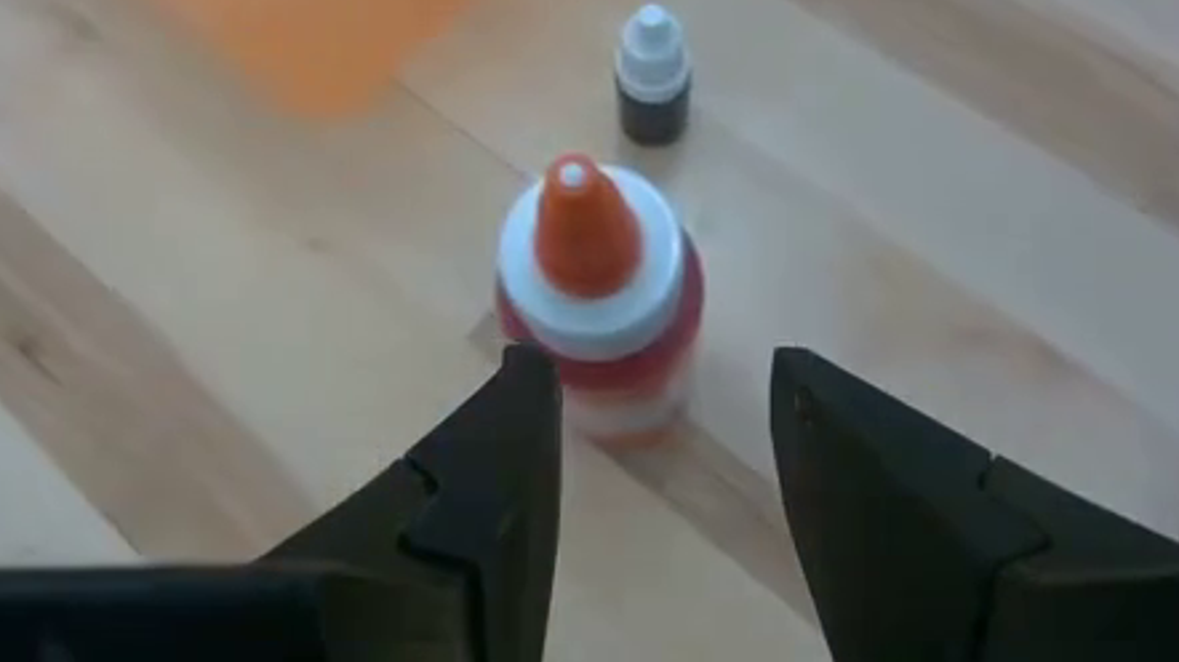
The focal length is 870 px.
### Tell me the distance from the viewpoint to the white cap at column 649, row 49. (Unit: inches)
Measured from the camera, the white cap at column 649, row 49 is 7.8 in away.

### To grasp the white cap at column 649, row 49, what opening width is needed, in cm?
Measured across, the white cap at column 649, row 49 comes to 1.6 cm.

